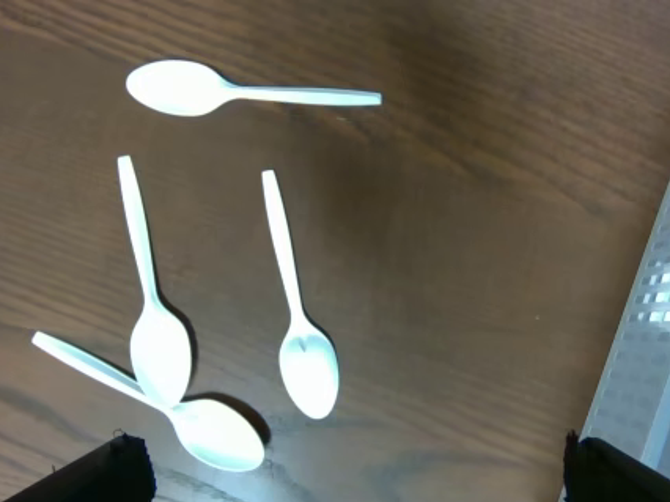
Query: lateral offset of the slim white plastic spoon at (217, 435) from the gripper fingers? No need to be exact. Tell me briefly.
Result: About 88 millimetres to the left, I think.
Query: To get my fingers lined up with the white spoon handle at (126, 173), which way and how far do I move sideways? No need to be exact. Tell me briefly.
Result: 153 millimetres to the left.
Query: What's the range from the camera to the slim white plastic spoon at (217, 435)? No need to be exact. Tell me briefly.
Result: Close to 328 millimetres.
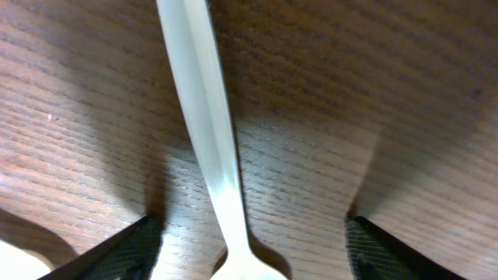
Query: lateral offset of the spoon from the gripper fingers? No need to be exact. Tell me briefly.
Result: About 15 millimetres to the left, I think.
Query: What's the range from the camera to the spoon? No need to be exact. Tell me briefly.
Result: Close to 58 millimetres.
